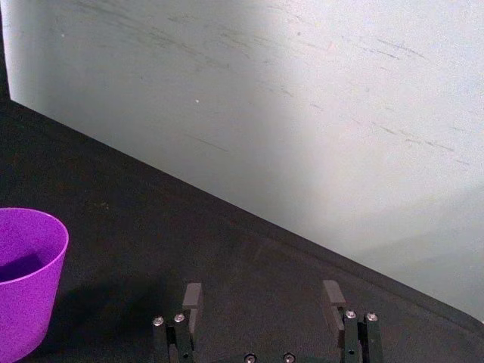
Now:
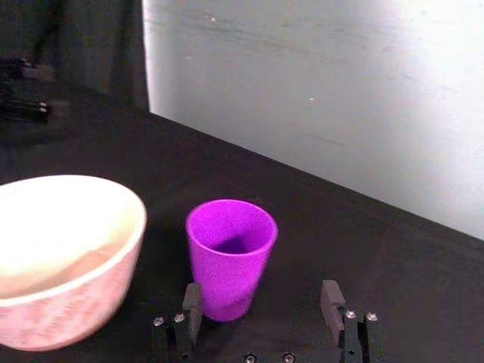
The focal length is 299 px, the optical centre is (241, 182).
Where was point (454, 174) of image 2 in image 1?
[320, 186]
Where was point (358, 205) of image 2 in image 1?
[220, 214]
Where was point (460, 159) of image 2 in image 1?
[325, 173]
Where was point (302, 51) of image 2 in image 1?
[188, 49]
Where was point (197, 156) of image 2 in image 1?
[40, 150]
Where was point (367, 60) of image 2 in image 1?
[250, 69]
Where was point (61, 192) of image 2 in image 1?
out of view
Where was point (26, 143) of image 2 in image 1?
out of view
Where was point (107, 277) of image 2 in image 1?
out of view
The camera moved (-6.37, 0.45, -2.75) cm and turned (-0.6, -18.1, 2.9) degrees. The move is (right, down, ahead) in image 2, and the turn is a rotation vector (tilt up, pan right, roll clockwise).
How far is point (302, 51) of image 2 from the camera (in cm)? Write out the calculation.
Same point in image 1: (188, 49)
Lens distortion: small
With the camera's turn undone = (188, 49) rotated by (0.6, 18.1, -2.9) degrees = (276, 47)
Shift in x = 276 − 302 = -26 px
Pixels from centre = 276 − 241 = 35 px
Depth = (focal length × move right − pixels from centre × move ahead) / shift = (299 × (-6.37) − 35 × (-2.75)) / (-26) = (-1904.63 − (-96.25)) / (-26) = -1808.38 / (-26) = 69.6 cm
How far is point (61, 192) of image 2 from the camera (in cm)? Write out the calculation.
Same point in image 1: out of view, so can't triangulate
Depth by eye ≈ 25.4 cm
